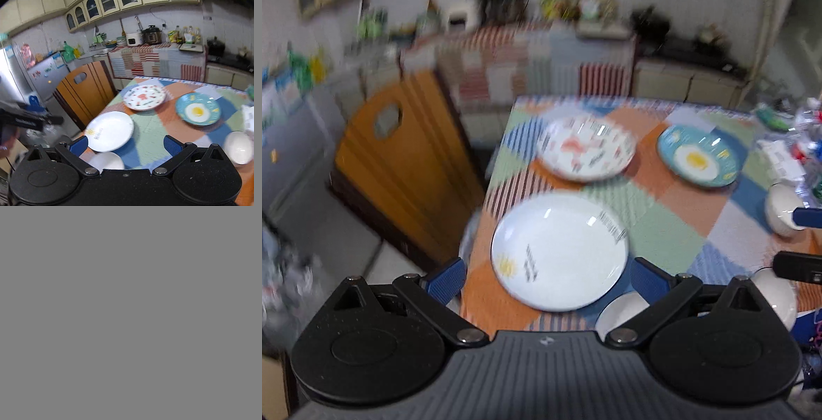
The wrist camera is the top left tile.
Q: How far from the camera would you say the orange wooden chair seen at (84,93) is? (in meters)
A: 0.711 meters
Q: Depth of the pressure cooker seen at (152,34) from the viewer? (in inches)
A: 50.8 inches
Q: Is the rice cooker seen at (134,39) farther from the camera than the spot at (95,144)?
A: yes
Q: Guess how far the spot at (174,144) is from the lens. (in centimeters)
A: 10.8 centimeters
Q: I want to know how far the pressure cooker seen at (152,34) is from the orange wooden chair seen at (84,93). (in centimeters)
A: 122.2 centimeters
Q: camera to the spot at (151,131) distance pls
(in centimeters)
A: 42.1 centimeters
